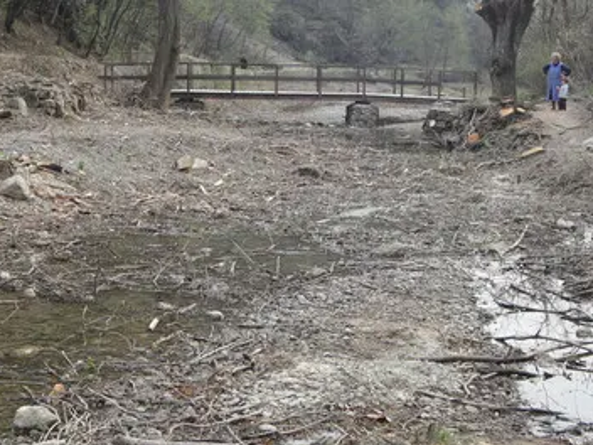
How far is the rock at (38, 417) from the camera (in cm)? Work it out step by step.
Edge pixels: (12, 419), (59, 419)
True size ≈ 27.6 cm
Size in the image = 59 - 12 = 47 px
Focal length ≈ 870 px
Depth = focal length · true size / size in the image = 870 · 27.6 / 47 = 510.9 cm
